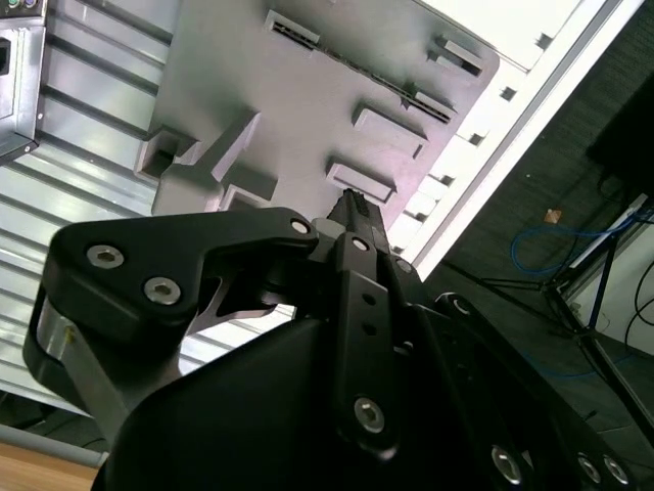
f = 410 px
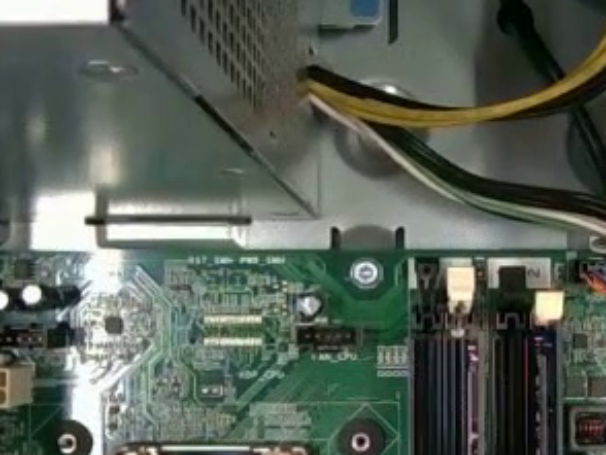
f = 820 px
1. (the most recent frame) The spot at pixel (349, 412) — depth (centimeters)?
It's about 20.9 centimetres away.
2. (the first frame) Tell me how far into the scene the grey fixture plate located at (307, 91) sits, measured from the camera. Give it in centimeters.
It's about 30.1 centimetres away.
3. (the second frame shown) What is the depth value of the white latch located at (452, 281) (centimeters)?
Roughly 19.3 centimetres.
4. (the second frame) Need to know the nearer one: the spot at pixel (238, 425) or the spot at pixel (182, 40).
Closer: the spot at pixel (182, 40)
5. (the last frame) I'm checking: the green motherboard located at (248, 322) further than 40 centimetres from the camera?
Nope.
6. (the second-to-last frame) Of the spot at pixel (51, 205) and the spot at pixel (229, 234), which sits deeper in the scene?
The spot at pixel (51, 205) is the more distant one.
